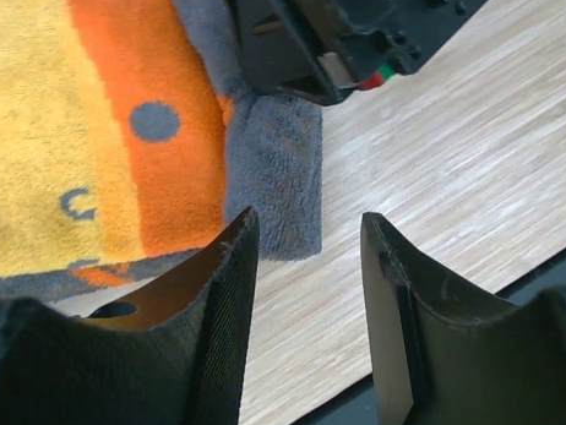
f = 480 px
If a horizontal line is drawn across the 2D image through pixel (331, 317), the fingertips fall above it.
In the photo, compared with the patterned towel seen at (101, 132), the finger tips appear lower.
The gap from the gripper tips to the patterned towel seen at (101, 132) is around 111 millimeters.
